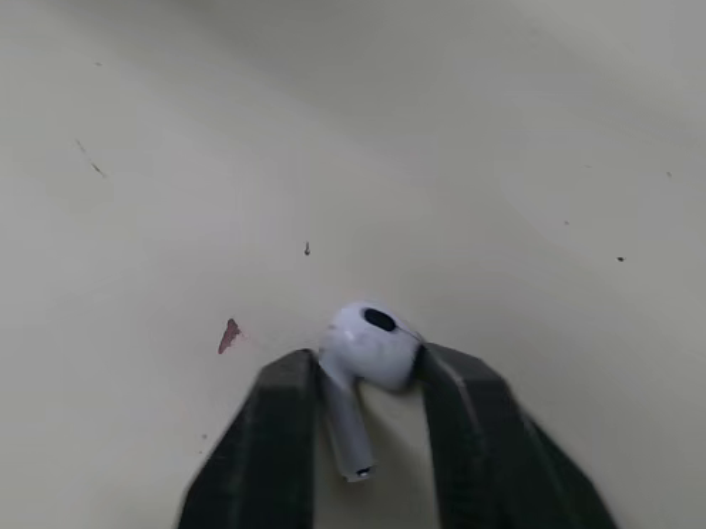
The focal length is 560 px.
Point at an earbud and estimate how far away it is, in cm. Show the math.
Pixel: (367, 344)
Edge pixels: (332, 445), (386, 310)
Span in the image = √((386 − 332)² + (445 − 310)²) = 145 px
Actual span ≈ 2.7 cm
Depth = focal length × actual span / span in the image = 560 × 2.7 / 145 = 10.4 cm
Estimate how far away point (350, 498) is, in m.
0.101
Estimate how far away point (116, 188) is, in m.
0.124
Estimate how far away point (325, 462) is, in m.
0.103
